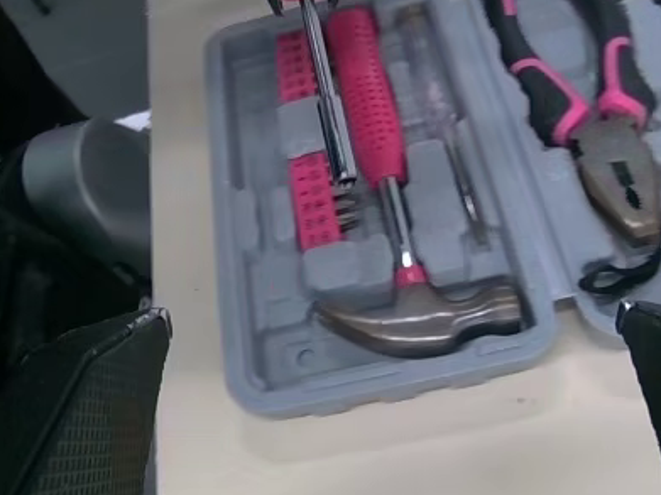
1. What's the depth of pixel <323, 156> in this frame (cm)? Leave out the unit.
28.4
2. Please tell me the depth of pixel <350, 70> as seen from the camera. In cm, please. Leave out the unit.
30.4
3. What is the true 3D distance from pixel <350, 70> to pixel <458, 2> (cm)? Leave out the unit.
6.2
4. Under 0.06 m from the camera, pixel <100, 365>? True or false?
False.
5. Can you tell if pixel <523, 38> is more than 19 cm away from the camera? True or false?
True.
